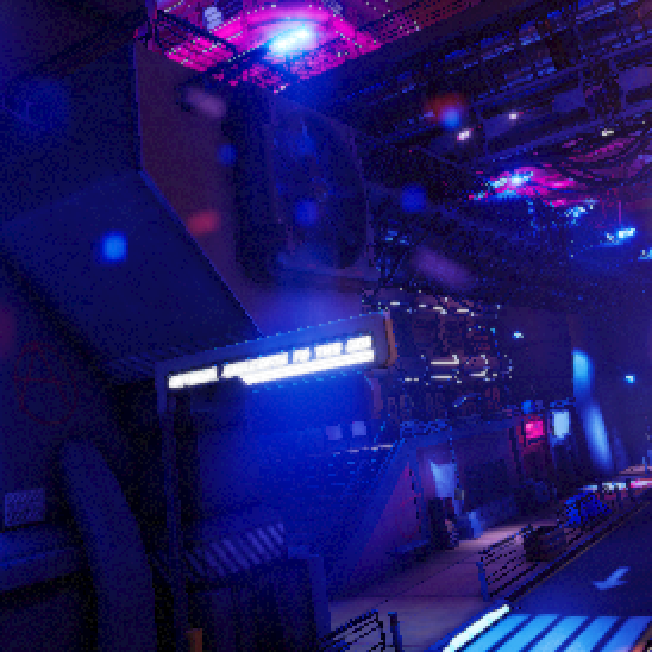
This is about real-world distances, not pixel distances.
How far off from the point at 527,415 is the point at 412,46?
27.2 m

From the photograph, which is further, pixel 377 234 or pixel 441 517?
pixel 441 517

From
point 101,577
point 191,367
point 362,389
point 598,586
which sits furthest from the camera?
point 598,586

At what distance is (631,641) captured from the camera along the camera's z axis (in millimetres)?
20218

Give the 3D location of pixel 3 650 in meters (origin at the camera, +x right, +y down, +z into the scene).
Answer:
(-6.04, 5.80, 15.56)

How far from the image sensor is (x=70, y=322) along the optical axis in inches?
704

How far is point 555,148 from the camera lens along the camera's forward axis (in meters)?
28.1

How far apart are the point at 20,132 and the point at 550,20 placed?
18.5 metres

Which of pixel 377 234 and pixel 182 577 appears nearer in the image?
pixel 182 577

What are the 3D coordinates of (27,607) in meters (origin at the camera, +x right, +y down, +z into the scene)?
(-5.84, 5.23, 16.06)

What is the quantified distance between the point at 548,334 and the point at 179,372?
5019 cm

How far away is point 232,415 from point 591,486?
38.3m

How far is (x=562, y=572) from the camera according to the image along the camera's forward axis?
28.6 m

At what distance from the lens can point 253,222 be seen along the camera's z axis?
15.8m

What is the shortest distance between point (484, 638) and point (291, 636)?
6154 millimetres

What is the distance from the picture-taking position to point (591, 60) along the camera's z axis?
25361 millimetres

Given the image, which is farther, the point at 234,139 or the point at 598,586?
the point at 598,586

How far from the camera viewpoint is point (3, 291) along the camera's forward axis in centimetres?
1687

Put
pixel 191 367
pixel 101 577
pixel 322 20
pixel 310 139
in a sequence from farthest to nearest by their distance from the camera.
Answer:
pixel 322 20 > pixel 310 139 > pixel 101 577 > pixel 191 367

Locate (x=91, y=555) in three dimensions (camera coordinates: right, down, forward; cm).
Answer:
(-484, 447, 1676)

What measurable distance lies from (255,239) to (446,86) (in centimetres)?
1606

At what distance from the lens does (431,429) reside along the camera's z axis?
39.4 metres

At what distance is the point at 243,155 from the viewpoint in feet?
52.6
